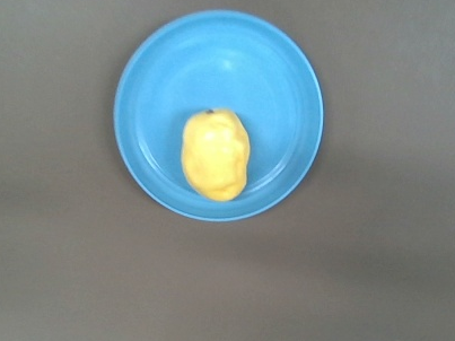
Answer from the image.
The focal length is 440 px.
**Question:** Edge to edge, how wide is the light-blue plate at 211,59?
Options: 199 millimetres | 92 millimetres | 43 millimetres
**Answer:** 199 millimetres

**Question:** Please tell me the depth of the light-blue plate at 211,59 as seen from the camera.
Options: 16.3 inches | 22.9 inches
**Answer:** 16.3 inches

